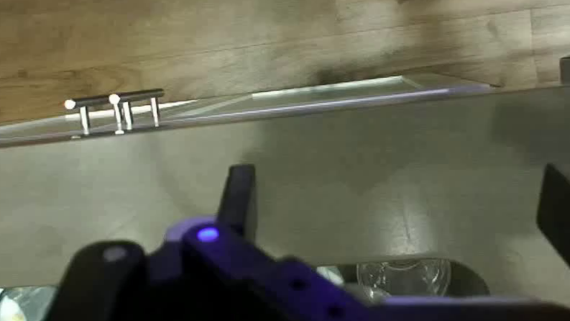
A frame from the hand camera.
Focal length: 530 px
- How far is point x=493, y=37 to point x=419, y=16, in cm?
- It comes to 16.6 cm.
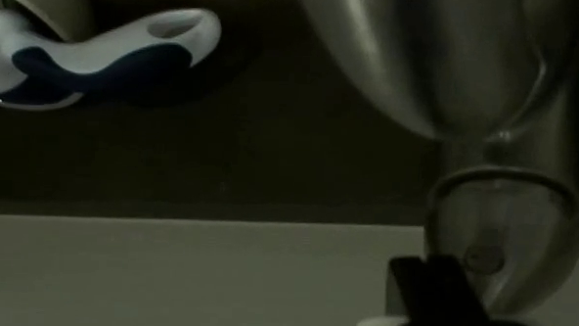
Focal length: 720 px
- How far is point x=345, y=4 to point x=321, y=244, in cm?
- It comes to 28.1 cm.
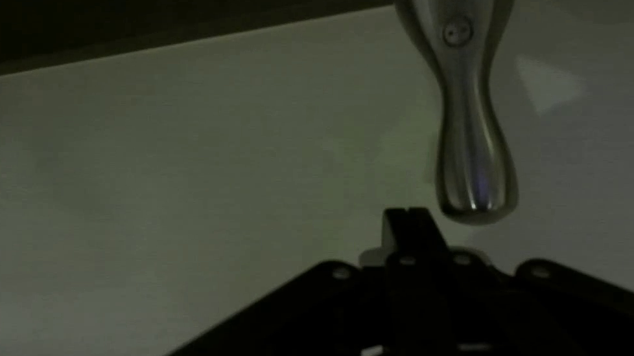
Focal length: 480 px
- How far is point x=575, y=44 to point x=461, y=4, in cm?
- It comes to 13.8 cm.
